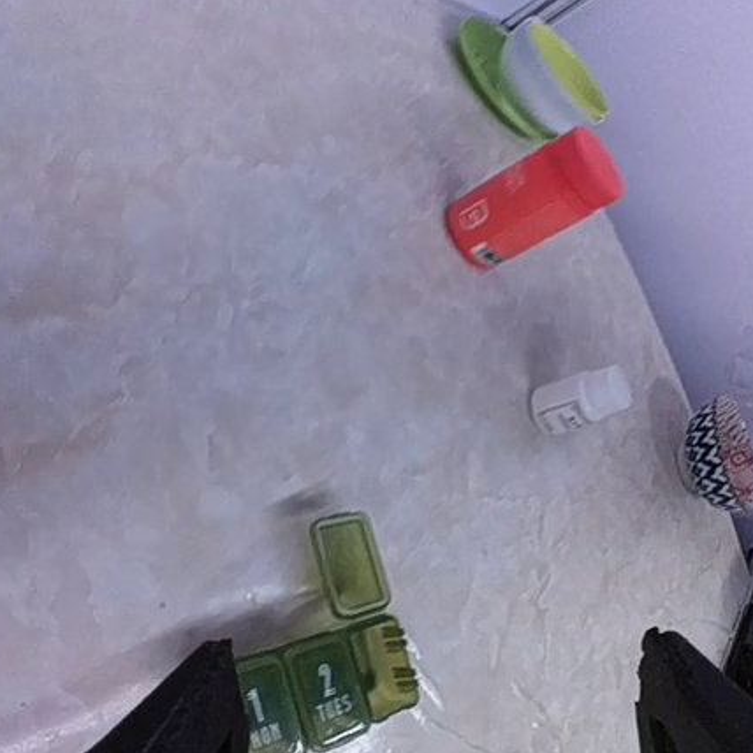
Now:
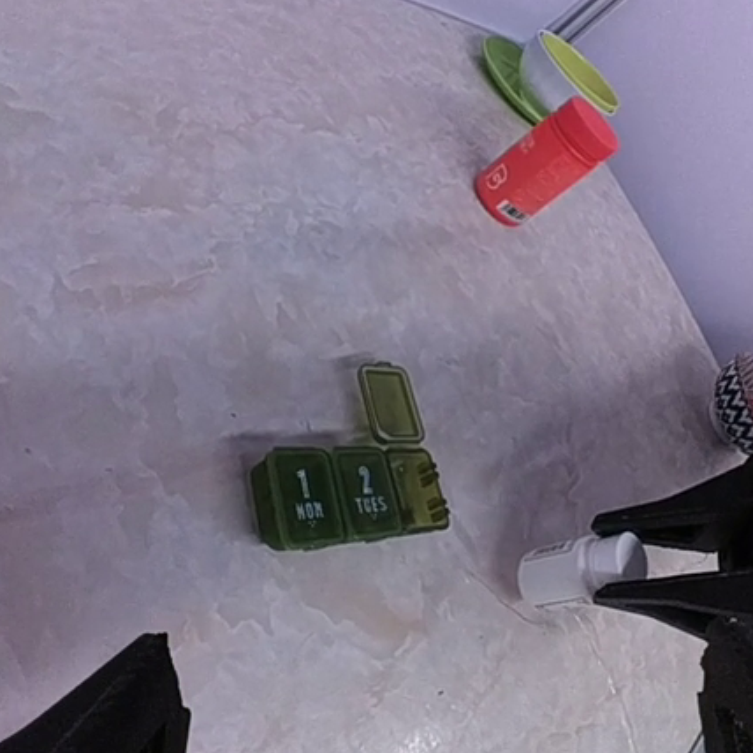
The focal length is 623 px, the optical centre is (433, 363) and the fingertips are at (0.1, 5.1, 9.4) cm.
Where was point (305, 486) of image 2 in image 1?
[258, 708]
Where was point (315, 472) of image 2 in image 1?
[269, 686]
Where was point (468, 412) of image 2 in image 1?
[436, 532]
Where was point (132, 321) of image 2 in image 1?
[24, 496]
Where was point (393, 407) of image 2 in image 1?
[353, 568]
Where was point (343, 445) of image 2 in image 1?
[299, 637]
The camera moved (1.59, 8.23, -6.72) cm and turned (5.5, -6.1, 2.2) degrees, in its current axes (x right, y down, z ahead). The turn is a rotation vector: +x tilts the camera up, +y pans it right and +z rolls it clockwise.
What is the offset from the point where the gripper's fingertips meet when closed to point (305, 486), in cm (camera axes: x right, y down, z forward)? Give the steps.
Match in image 1: (258, 708)
Lens distortion: too large to triangulate
Depth ≈ 23.6 cm
Right of the camera ≈ -5.0 cm
Down from the camera ≈ 4.8 cm
From the fingertips = (right, down, depth) − fingertips = (-5.0, 4.8, 23.6) − (0.1, 5.1, 9.4) = (-5.1, -0.3, 14.2) cm
Between the fingers? no
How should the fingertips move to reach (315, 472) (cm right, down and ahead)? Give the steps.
Match in image 1: (269, 686)
Lens distortion: too large to triangulate
Depth ≈ 24.2 cm
Right of the camera = (x − centre x) × depth ÷ focal length = (315 − 433) × 24.2 ÷ 623 = -4.6 cm
Down from the camera = (y − centre y) × depth ÷ focal length = (472 − 363) × 24.2 ÷ 623 = 4.2 cm
From the fingertips = (right, down, depth) − fingertips = (-4.6, 4.2, 24.2) − (0.1, 5.1, 9.4) = (-4.7, -0.9, 14.8) cm
Between the fingers? no
